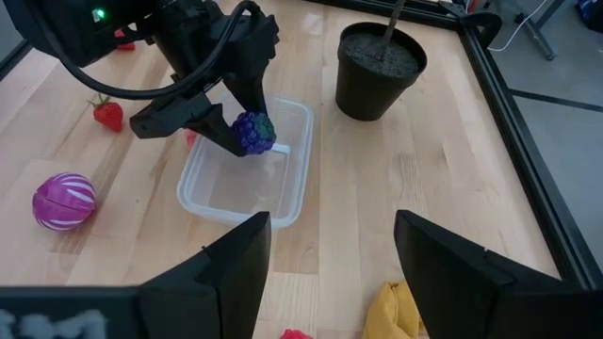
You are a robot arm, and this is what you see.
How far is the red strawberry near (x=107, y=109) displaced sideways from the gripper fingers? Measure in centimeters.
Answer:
Roughly 24.1 centimeters left.
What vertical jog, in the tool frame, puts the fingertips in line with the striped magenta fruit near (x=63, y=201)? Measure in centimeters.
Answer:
Move 6.7 centimeters down.
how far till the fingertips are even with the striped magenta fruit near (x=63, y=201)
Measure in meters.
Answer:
About 0.150 meters along the axis.
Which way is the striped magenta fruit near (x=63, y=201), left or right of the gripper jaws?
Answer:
My answer: left.
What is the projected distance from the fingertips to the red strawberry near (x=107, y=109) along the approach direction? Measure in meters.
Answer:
0.263 meters in the pointing direction.
